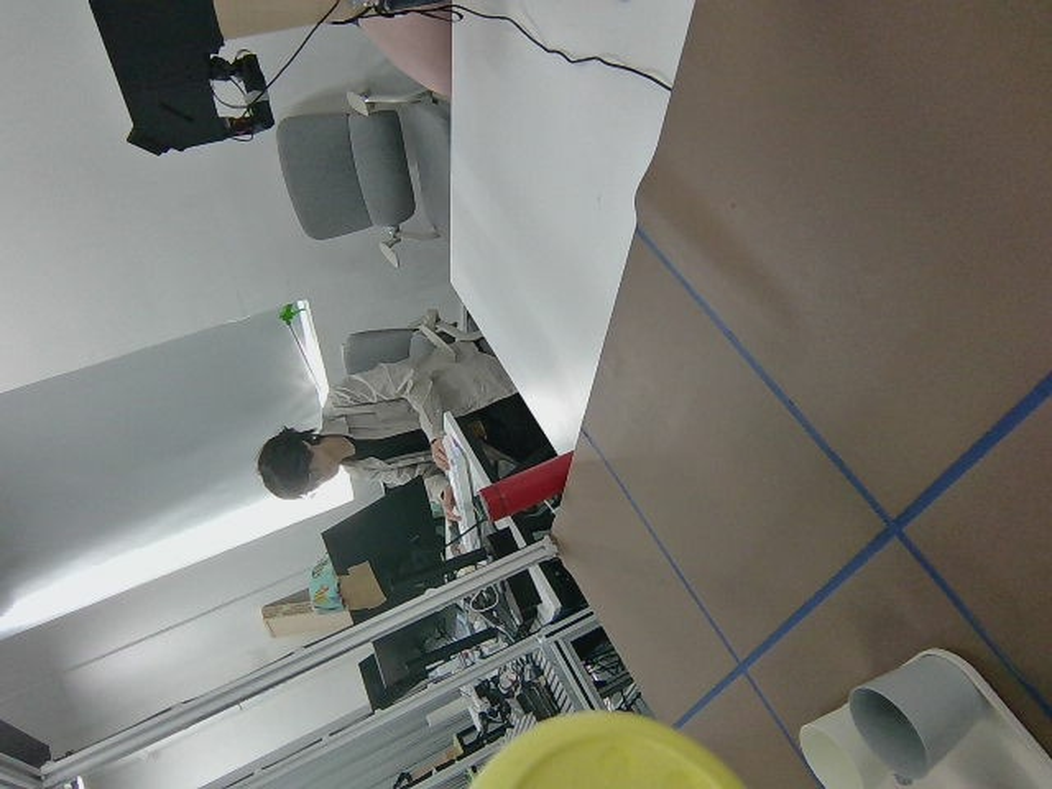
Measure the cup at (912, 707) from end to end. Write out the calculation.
Actual span: about 9.6 cm
Edges: (872, 748), (955, 666)
Span in pixels = sqrt((955 - 872)^2 + (748 - 666)^2) = 117 px
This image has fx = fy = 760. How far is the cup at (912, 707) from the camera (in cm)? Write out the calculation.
Depth = focal length * actual span / span in pixels = 760 * 9.6 / 117 = 62.4 cm
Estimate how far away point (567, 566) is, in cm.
144.7
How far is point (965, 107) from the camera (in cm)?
46.2
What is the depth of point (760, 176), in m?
0.640
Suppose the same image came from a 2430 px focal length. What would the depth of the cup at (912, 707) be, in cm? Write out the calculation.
Depth = focal length * actual span / span in pixels = 2430 * 9.6 / 117 = 199.4 cm
